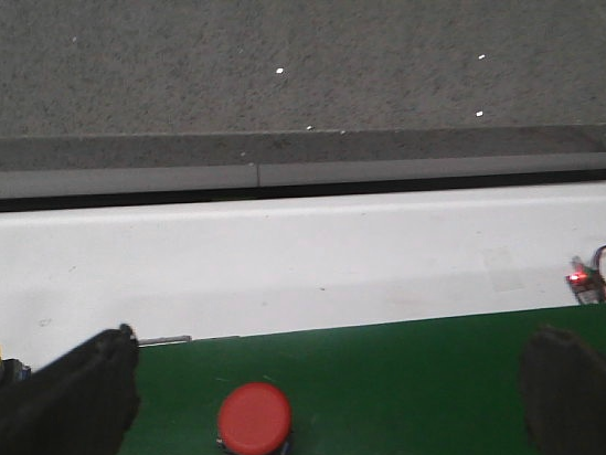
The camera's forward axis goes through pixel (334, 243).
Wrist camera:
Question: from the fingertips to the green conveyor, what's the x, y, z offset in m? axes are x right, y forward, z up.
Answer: (0.051, 0.242, -0.095)

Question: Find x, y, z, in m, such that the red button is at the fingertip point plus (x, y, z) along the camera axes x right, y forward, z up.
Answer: (-0.042, 0.181, -0.060)

